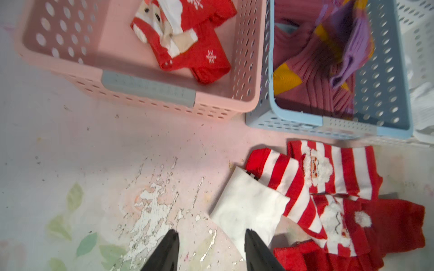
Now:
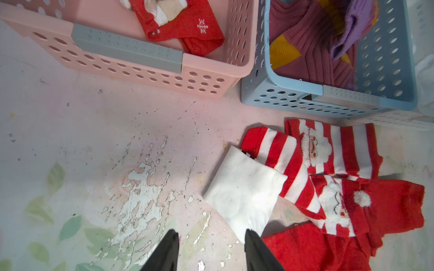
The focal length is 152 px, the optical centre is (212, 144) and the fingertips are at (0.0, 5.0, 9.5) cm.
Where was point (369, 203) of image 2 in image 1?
[369, 223]
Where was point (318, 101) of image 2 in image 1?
[318, 129]
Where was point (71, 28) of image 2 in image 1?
[100, 74]
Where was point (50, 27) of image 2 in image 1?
[84, 74]
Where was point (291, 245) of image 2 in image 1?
[294, 262]
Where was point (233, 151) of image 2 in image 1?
[238, 172]
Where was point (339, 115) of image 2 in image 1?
[340, 137]
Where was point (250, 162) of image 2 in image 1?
[254, 183]
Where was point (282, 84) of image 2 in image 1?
[285, 117]
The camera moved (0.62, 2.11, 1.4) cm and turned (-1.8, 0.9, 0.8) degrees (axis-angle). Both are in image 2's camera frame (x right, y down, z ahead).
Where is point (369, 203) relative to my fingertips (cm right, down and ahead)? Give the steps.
Same point in image 1: (369, 223)
Lens distortion: small, but non-square pixels can throw off triangulation
Depth ≈ 21.7 cm
Right of the camera ≈ 22.5 cm
Down from the camera ≈ 7.8 cm
Offset = (right, down, depth) - fingertips = (22.5, 7.8, 21.7) - (0.0, 5.0, 9.5) = (22.5, 2.8, 12.2) cm
Would the fingertips close on that exact spot? no
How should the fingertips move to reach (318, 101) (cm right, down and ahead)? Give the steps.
Same point in image 1: (318, 129)
Lens distortion: small, but non-square pixels can throw off triangulation
Depth ≈ 19.3 cm
Right of the camera ≈ 13.5 cm
Down from the camera ≈ -5.1 cm
Offset = (right, down, depth) - fingertips = (13.5, -5.1, 19.3) - (0.0, 5.0, 9.5) = (13.5, -10.1, 9.8) cm
Would the fingertips close on that exact spot? no
